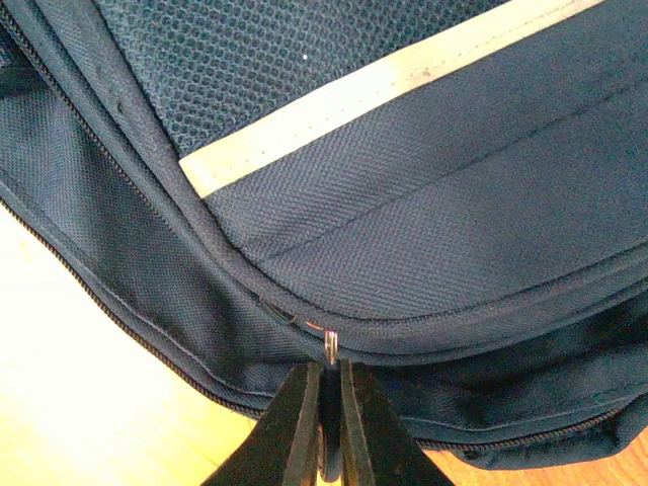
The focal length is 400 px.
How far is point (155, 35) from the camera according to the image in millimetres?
85

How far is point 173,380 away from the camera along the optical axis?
0.550 ft

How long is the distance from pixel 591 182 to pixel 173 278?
0.12 metres

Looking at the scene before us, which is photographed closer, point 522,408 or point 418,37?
point 418,37

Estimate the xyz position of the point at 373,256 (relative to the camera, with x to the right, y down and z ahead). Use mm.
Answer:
(11, 3, 94)

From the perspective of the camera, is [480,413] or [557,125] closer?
[557,125]

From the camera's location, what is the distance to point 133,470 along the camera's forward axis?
16.6 cm

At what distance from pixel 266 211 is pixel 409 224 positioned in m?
0.03

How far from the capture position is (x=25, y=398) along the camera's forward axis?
160mm

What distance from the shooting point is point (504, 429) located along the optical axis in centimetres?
12.7

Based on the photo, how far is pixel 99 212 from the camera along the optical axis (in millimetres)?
124

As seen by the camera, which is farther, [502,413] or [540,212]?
[502,413]

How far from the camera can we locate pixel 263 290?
0.313 feet

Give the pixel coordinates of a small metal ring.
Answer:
(329, 346)

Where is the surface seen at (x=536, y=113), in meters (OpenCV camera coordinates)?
(0.049, -0.030, 0.092)

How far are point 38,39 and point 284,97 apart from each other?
0.207 ft

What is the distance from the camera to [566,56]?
8.9 cm

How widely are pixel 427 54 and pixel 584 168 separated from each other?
48mm
